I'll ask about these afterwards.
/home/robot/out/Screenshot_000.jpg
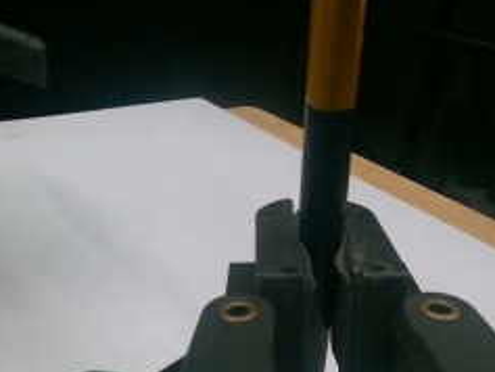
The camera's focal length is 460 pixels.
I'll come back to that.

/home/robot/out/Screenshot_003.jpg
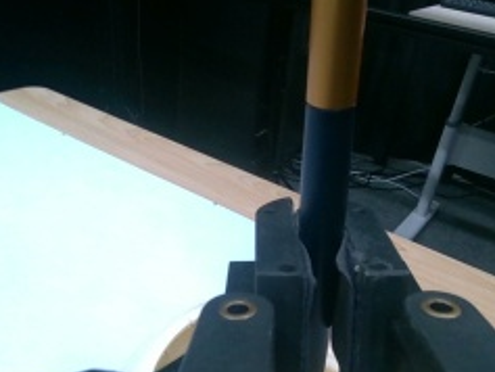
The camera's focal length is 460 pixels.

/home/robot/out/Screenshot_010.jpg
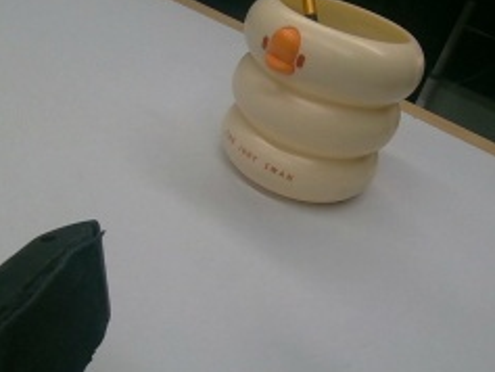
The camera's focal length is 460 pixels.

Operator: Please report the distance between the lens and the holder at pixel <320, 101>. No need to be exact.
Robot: Estimated at 0.24 m.
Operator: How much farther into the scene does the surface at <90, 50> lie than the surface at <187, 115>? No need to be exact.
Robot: Close to 0.05 m.
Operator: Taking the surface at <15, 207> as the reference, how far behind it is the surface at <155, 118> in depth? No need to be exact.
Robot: Around 0.10 m deeper.
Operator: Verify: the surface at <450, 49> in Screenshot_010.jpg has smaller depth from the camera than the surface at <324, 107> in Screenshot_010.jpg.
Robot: No.
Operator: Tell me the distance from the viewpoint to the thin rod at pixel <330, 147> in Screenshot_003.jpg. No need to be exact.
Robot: Approximately 0.08 m.
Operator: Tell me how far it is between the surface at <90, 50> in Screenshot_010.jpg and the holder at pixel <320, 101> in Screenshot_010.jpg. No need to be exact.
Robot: Approximately 0.23 m.
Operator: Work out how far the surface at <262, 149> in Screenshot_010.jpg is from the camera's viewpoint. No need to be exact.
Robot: Its depth is about 0.26 m.
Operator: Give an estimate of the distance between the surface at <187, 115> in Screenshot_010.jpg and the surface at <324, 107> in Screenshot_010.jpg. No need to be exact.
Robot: About 0.13 m apart.
